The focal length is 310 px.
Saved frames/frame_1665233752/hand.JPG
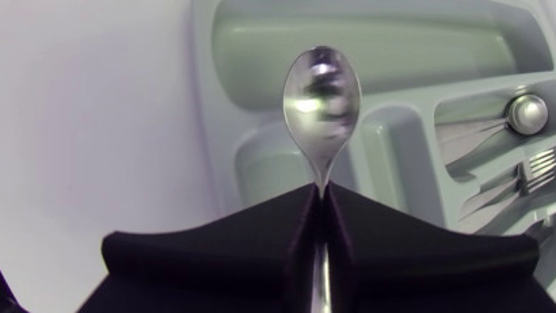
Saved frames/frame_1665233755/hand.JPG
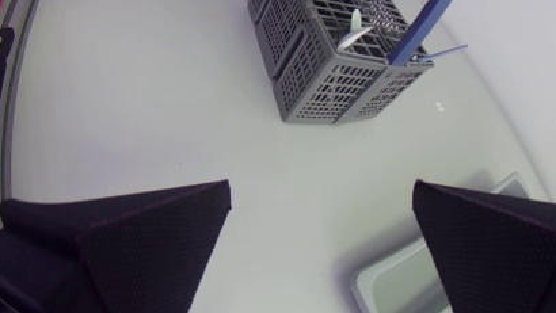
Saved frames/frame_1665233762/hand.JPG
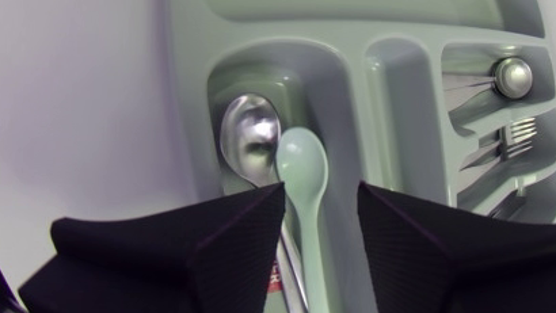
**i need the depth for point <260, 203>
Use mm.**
roughly 81mm

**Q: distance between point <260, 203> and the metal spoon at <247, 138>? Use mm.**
roughly 53mm

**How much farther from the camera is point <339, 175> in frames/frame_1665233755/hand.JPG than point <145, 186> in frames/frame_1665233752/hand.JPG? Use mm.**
180mm

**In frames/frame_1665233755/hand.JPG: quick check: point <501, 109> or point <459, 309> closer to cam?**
point <459, 309>

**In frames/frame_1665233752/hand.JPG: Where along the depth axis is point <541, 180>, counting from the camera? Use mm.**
roughly 243mm

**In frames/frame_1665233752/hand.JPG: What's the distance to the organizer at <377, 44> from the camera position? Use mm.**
roughly 217mm

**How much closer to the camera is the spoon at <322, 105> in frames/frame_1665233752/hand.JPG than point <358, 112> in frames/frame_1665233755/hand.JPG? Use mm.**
261mm

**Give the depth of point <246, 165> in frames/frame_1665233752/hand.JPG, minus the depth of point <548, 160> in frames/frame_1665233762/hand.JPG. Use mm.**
-69mm

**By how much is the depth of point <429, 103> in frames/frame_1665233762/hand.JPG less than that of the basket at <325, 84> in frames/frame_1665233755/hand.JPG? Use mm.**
145mm

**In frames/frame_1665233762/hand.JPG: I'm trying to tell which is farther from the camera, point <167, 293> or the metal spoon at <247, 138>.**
the metal spoon at <247, 138>

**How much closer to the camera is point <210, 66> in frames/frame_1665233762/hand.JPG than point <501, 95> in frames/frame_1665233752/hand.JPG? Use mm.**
141mm

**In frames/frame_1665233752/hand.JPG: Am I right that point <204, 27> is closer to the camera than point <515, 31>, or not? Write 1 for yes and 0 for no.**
1

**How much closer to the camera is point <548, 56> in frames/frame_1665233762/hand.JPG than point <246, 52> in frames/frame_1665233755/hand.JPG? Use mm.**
155mm

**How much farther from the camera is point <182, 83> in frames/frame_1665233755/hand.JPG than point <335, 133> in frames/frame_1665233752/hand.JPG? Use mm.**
218mm

